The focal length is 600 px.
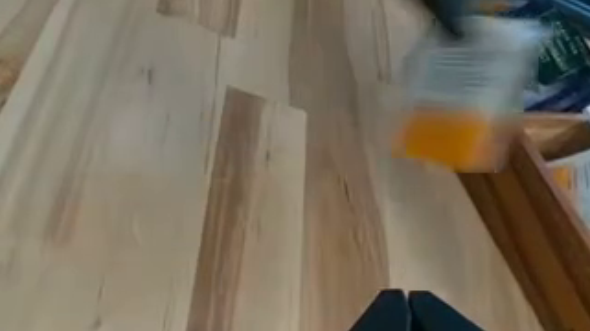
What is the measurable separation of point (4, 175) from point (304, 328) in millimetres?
129

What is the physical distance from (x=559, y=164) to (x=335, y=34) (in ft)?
0.524

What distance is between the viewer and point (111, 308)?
0.714 ft

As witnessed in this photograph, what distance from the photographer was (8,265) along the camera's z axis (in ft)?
0.707

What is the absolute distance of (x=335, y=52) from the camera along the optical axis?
0.371m

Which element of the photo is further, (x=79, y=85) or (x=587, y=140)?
(x=587, y=140)

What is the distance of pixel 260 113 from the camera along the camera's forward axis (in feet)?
1.023

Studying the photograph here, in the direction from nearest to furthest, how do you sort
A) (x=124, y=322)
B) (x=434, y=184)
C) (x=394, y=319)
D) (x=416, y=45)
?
1. (x=394, y=319)
2. (x=124, y=322)
3. (x=434, y=184)
4. (x=416, y=45)

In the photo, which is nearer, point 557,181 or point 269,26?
point 557,181

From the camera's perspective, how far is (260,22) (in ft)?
1.187

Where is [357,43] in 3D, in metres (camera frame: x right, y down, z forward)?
(0.041, -0.077, 0.387)

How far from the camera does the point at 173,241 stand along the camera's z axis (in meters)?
0.245

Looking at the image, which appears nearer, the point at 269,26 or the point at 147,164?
the point at 147,164

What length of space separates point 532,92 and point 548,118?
0.017 metres

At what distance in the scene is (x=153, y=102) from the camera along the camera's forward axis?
0.290 meters

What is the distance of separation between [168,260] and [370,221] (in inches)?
4.01

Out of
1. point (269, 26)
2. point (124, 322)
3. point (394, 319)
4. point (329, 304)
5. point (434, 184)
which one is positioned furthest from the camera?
point (269, 26)

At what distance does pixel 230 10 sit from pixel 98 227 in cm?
17.1

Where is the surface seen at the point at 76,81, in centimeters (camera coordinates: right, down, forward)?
(-9.6, -3.6, 28.1)

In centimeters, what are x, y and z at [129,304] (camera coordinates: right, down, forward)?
(-5.9, 5.1, 22.1)

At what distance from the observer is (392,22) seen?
0.420m

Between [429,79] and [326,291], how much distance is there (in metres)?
0.100

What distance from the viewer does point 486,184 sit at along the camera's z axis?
326 mm
